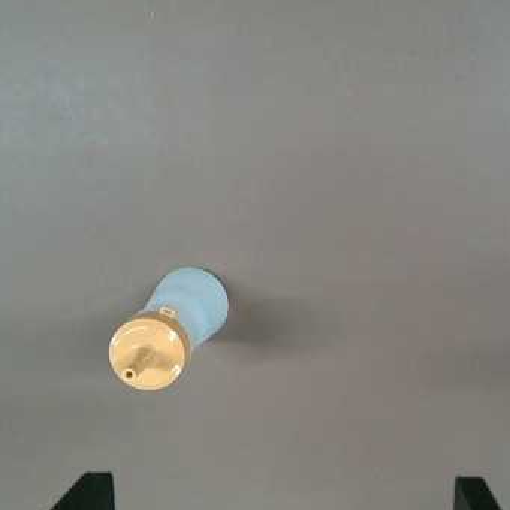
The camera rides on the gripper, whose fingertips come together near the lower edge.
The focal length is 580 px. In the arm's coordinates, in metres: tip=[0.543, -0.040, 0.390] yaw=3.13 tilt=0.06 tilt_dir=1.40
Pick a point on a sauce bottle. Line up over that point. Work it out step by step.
Sauce bottle: at (166, 331)
Where the gripper would land: (314, 270)
Error right in the image ≈ -0.099 m
Error up in the image ≈ -0.016 m
Image right, in the arm's axes = (cos(yaw), sin(yaw)) = (cos(3.13), sin(3.13)) = (-1.000, 0.012)
Image up, in the arm's axes = (-sin(yaw), cos(yaw)) = (-0.012, -1.000)
Move = error right × image right + error up × image up = -0.099 × (-1.000, 0.012) + (-0.016) × (-0.012, -1.000) = (0.099, 0.015) m
Goal = tip + move = (0.543, -0.040) + (0.099, 0.015) = (0.642, -0.025) m
Distance to move = √(0.099² + 0.015²) = 0.100 m
Lined up already (within 0.02 m)? 0.100 ≥ 0.02, so no
